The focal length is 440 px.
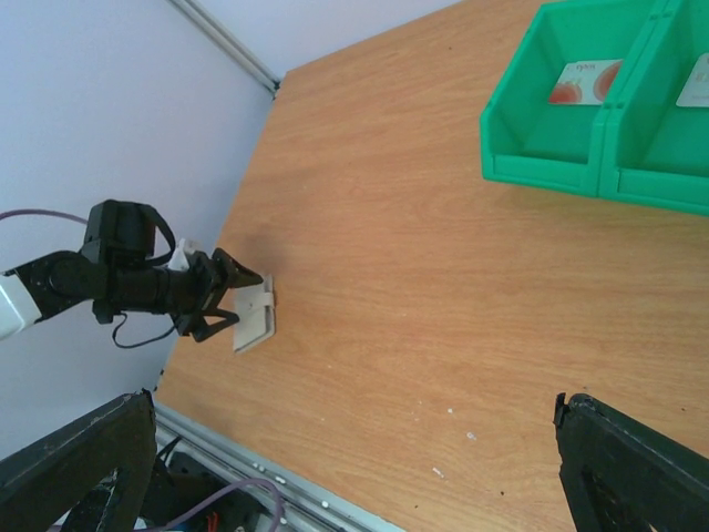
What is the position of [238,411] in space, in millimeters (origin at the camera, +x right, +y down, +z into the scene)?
(-153, 202, 589)

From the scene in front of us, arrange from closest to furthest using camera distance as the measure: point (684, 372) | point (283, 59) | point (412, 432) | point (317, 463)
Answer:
point (684, 372) → point (412, 432) → point (317, 463) → point (283, 59)

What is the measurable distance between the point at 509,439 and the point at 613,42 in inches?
15.68

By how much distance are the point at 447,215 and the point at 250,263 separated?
1.143 feet

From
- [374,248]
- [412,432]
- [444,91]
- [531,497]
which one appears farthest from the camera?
[444,91]

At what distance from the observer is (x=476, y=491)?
1.208ft

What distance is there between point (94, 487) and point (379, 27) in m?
0.831

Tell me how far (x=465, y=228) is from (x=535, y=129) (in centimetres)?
13.3

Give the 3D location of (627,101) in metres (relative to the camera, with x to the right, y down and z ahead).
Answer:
(0.219, -0.128, 0.341)

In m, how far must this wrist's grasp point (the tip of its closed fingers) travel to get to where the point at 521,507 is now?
0.325

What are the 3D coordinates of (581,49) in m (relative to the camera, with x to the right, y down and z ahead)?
(0.244, -0.227, 0.458)

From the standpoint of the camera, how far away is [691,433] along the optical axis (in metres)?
0.300

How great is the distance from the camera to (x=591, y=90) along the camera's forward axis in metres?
0.453

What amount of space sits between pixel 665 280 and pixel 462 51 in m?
0.420

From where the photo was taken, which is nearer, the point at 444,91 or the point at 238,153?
the point at 444,91

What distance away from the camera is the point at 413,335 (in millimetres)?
469

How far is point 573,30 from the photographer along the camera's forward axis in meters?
0.440

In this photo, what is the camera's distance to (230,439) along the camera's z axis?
57.7cm

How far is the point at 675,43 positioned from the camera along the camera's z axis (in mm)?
363

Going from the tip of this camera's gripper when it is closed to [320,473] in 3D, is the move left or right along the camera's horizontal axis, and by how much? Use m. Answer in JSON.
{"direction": "left", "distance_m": 0.034}

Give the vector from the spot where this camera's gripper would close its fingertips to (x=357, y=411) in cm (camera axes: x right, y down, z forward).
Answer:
(0.6, 12.8, 37.9)

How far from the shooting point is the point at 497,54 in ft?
1.852

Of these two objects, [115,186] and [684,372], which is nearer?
[684,372]

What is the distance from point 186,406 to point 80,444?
0.659 metres

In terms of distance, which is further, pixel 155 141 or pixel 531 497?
pixel 155 141

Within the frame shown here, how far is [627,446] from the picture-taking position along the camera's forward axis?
69mm

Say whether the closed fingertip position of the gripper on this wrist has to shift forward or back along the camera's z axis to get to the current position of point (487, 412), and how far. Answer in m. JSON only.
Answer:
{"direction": "forward", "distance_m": 0.294}
